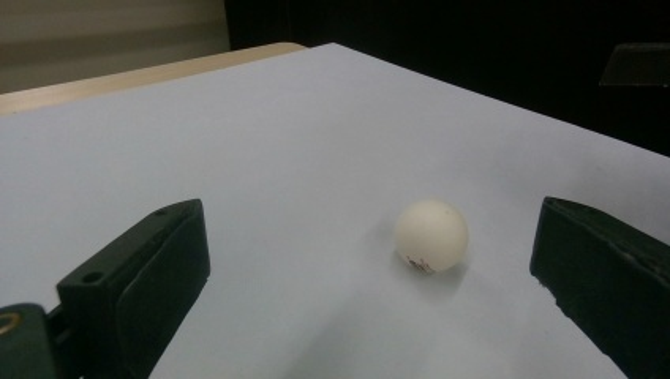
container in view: No.
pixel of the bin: No bin in this image.
